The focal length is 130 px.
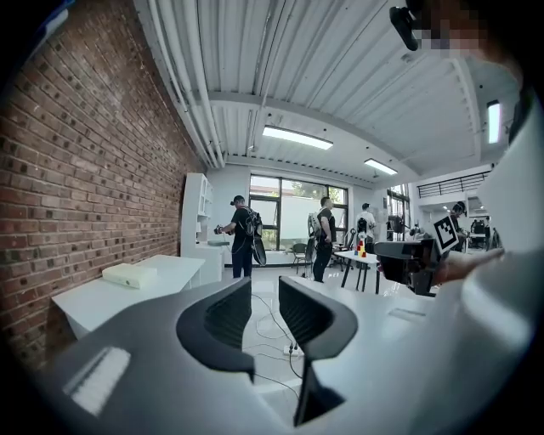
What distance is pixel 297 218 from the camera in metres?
3.885

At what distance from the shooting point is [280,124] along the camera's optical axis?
1.972 metres

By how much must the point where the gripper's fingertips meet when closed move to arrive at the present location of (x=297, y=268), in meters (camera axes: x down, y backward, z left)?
(1.337, -2.963, -0.776)

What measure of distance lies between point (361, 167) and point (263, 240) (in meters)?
3.737

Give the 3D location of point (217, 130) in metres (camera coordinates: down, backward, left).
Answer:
(-1.616, -2.137, 0.966)

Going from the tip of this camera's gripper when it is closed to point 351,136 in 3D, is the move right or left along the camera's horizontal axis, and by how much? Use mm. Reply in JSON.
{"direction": "right", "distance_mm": 1438}

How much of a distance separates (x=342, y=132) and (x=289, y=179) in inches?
88.60

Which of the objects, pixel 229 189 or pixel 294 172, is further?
pixel 294 172

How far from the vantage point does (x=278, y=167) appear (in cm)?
342.8

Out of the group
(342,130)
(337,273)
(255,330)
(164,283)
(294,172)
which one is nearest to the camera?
(164,283)

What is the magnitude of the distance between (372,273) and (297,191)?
3.130 m

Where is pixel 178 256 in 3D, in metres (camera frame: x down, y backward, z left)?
(0.683, -1.762, 1.410)

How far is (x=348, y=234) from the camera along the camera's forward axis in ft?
12.905

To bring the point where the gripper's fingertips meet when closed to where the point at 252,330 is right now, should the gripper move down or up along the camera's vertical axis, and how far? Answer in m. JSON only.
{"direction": "down", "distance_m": 1.200}

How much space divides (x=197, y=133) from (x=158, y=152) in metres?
0.882

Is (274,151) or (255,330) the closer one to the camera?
(255,330)

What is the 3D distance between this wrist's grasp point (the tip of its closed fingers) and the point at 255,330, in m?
1.557

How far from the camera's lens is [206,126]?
5.345ft

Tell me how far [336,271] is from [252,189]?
127.51 inches

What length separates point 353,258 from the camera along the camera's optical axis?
1535 mm

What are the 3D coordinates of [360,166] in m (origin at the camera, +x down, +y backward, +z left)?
(-1.425, -3.267, -2.848)

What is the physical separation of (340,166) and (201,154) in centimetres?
373.9

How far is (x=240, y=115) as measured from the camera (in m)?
1.784

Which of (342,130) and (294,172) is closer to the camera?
(342,130)

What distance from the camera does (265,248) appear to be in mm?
3624

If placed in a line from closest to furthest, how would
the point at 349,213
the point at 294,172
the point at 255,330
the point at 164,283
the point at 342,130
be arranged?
the point at 164,283 → the point at 255,330 → the point at 342,130 → the point at 294,172 → the point at 349,213

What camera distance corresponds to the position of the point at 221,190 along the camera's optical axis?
3.171 m
